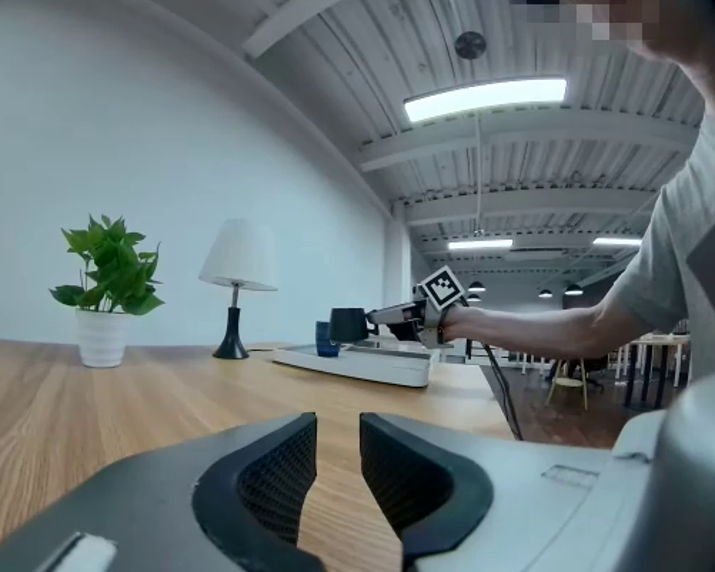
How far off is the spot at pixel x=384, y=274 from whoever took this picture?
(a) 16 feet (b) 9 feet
b
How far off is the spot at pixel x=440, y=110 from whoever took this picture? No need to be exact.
4 feet
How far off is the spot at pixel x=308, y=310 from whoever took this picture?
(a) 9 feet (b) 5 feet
b
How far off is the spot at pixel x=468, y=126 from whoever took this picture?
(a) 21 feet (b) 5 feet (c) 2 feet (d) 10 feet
b
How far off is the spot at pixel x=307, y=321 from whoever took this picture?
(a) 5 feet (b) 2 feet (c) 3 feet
a
